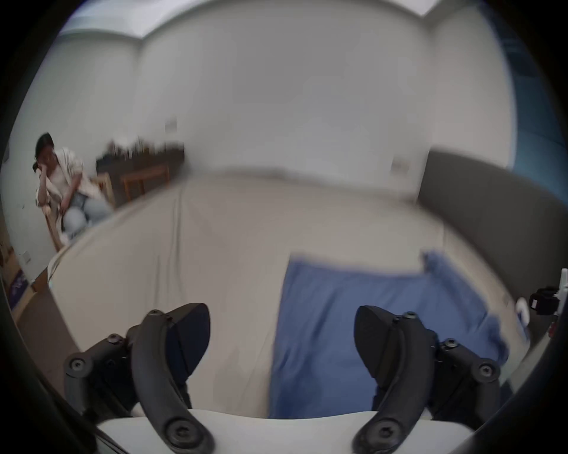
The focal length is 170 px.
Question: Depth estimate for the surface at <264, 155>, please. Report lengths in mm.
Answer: That's 1334 millimetres.

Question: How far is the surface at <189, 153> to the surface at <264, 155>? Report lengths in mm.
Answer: I'd say 793 millimetres.

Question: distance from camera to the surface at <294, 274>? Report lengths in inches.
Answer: The camera is 16.9 inches from the surface at <294, 274>.

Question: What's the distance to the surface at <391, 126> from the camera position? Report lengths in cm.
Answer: I'd say 103.1 centimetres.

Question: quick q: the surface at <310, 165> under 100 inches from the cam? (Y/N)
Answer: Y

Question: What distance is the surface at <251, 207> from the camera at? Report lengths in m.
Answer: Somewhere near 0.803 metres.

